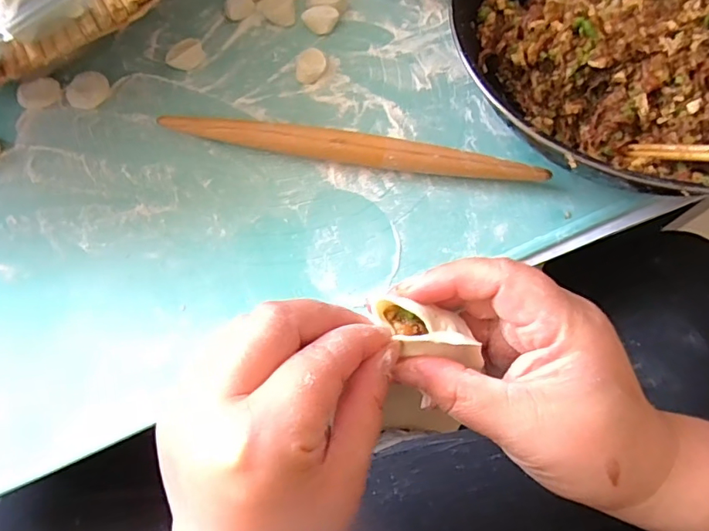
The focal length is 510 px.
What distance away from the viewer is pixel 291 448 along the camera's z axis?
0.503ft

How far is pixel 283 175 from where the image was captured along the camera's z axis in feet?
1.412

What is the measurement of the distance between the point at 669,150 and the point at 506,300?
0.288 m

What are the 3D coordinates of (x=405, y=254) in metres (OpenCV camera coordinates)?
(0.041, -0.009, 0.406)

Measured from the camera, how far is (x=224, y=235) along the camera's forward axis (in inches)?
16.35

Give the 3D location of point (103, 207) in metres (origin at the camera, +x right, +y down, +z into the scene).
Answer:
(-0.211, -0.049, 0.426)

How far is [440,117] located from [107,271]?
310 millimetres

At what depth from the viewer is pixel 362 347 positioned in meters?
0.185

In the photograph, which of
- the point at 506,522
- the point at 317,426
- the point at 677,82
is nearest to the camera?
the point at 317,426

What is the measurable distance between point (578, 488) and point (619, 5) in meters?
0.371

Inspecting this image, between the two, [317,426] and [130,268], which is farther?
[130,268]

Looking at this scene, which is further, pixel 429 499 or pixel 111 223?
pixel 111 223

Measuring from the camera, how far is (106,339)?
38.7 cm

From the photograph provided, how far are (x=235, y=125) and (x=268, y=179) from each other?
52 millimetres

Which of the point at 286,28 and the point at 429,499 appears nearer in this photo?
the point at 429,499

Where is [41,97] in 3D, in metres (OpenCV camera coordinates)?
(-0.285, -0.153, 0.460)

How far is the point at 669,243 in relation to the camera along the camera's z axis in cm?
48.8

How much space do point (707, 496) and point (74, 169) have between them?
47.9 cm

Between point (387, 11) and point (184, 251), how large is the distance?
0.993ft

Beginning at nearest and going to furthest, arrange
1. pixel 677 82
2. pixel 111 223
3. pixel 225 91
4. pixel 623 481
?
pixel 623 481
pixel 677 82
pixel 111 223
pixel 225 91

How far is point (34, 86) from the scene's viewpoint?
0.461 meters

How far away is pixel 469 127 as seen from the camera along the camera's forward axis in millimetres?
446

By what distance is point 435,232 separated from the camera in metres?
0.413
